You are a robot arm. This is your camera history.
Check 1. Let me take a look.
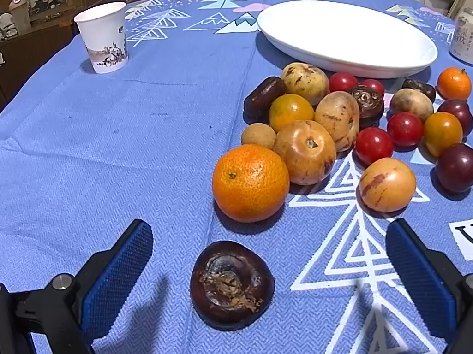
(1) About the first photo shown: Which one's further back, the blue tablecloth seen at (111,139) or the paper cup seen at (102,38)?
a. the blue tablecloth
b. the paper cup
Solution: b
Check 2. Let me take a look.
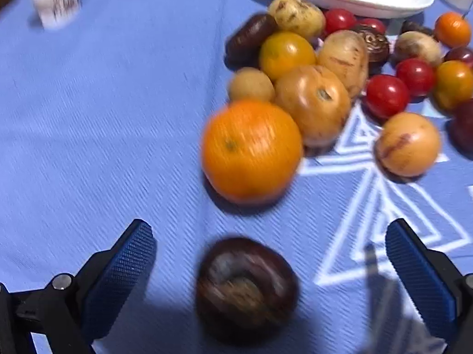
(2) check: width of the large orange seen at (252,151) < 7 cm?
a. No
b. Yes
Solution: b
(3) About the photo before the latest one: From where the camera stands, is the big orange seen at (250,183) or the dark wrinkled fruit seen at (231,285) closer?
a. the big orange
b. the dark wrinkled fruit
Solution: b
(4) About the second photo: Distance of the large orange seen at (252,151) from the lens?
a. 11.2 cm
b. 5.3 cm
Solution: a
